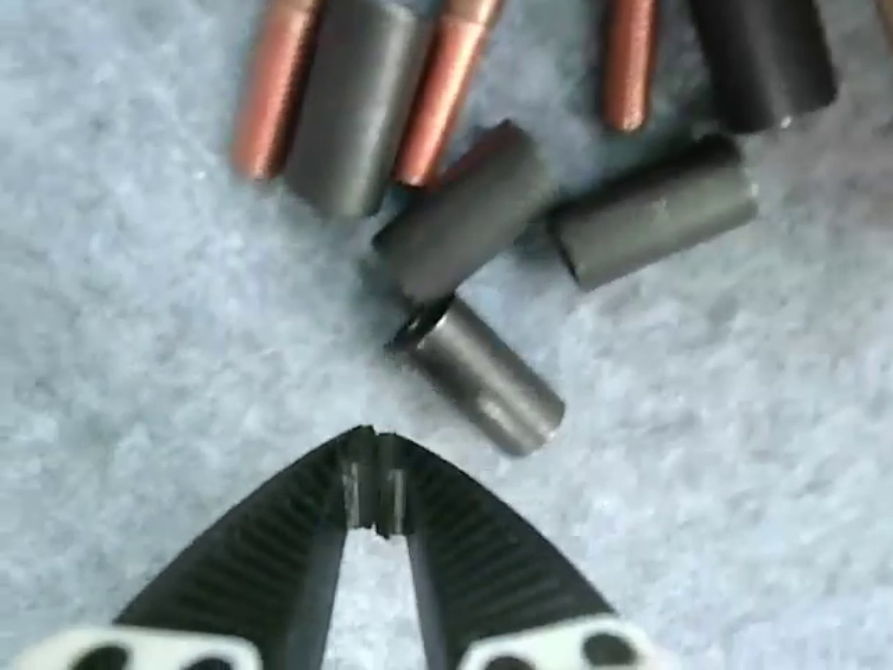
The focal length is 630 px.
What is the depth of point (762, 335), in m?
0.138
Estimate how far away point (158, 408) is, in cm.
13.5
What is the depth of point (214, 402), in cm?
13.6
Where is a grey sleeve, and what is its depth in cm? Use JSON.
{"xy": [487, 369], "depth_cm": 12.0}
